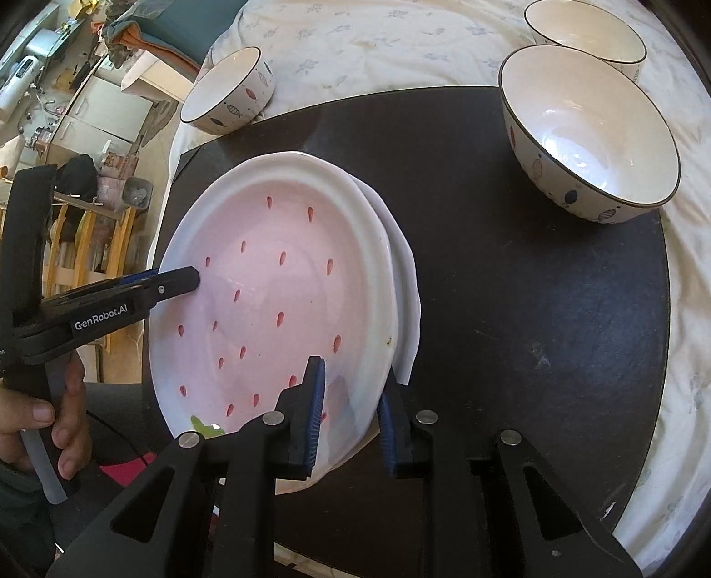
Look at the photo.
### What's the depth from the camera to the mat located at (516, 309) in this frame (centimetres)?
The depth is 13.7 centimetres.

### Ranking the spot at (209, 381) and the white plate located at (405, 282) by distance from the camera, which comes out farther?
My answer is the spot at (209, 381).

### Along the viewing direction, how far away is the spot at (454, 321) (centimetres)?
Its depth is about 15.0 centimetres.

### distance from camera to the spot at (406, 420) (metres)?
I'd say 0.078 metres.

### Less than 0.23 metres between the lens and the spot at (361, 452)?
yes

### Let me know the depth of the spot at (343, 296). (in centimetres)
It's 14.3 centimetres away.

